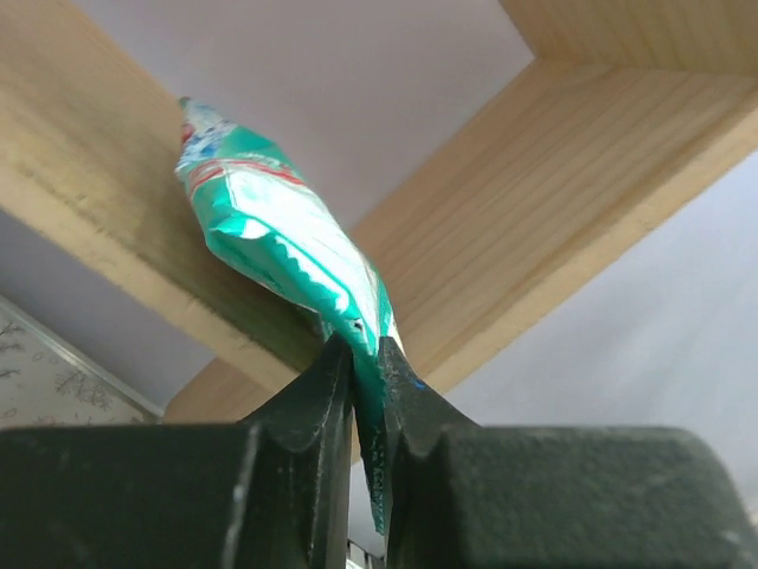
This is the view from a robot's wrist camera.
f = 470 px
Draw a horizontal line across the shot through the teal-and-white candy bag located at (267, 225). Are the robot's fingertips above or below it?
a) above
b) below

b

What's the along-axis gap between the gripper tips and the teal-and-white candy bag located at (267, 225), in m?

0.012 metres

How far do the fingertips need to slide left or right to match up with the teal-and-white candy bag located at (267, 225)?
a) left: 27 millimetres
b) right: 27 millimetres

a

